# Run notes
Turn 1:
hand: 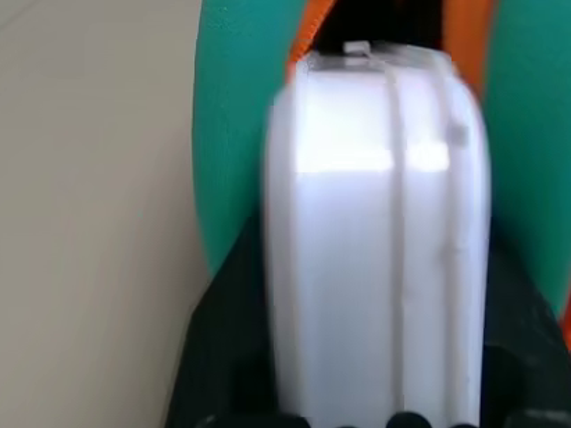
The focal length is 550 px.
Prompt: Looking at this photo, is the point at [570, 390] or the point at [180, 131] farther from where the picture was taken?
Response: the point at [180, 131]

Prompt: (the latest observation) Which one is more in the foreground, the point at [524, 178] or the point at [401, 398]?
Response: the point at [401, 398]

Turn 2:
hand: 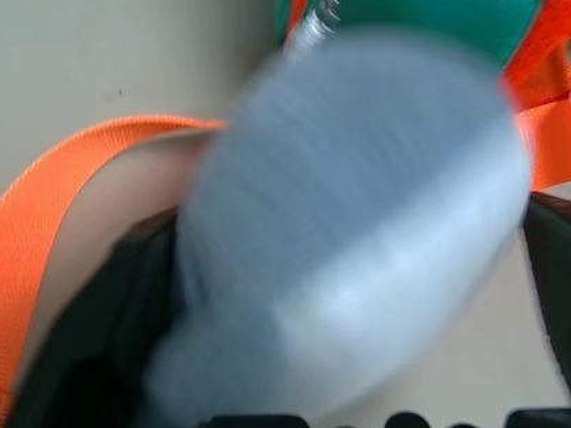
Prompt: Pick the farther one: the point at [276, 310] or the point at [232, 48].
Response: the point at [232, 48]

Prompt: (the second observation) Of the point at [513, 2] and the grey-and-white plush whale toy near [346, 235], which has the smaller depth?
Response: the grey-and-white plush whale toy near [346, 235]

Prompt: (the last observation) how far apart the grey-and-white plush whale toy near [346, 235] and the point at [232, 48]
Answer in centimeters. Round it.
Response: approximately 14 cm

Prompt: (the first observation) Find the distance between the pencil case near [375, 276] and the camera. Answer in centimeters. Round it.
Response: approximately 6 cm

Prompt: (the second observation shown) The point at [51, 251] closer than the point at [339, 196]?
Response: no

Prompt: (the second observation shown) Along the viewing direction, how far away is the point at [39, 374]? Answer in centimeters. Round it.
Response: approximately 8 cm

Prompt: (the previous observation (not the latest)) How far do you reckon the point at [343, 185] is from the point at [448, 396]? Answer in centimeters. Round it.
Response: approximately 3 cm

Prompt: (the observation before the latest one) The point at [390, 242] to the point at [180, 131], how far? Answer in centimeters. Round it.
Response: approximately 35 cm

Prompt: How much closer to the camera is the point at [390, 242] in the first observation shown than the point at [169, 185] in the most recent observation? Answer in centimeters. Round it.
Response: 12 cm

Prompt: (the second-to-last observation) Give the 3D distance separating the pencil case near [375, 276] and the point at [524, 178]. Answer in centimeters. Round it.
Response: approximately 5 cm

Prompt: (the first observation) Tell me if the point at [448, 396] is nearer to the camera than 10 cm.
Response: yes

